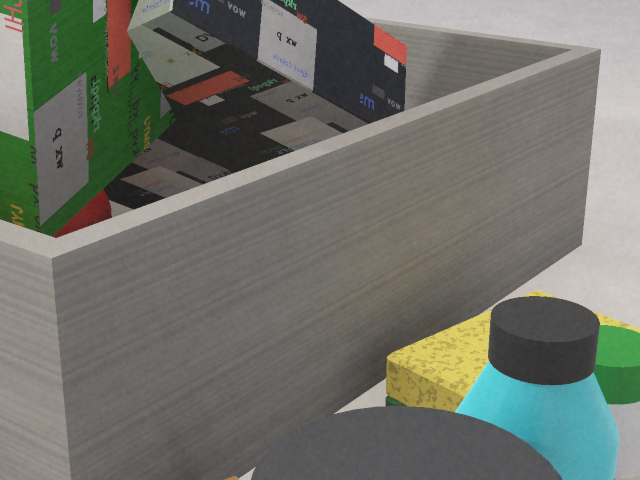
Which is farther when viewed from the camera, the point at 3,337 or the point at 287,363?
the point at 287,363

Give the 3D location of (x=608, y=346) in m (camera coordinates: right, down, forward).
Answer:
(0.092, 0.034, 0.350)

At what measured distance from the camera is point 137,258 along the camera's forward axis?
1.178ft

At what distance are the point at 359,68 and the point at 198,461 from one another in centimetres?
23.3

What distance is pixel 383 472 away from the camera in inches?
10.55

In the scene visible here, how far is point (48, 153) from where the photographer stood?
0.452 m

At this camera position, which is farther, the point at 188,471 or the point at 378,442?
the point at 188,471

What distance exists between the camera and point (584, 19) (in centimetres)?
140.5

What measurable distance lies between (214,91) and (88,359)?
212mm

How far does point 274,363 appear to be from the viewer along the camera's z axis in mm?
436

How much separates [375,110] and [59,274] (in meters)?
0.263

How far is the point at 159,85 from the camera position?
1.733 feet

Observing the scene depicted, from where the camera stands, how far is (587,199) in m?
0.750

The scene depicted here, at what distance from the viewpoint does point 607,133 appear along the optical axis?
35.61 inches

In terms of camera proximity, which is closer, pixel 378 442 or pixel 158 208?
pixel 378 442

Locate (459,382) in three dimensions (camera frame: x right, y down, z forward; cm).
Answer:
(5.7, 5.8, 45.2)

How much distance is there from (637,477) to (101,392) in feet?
0.569
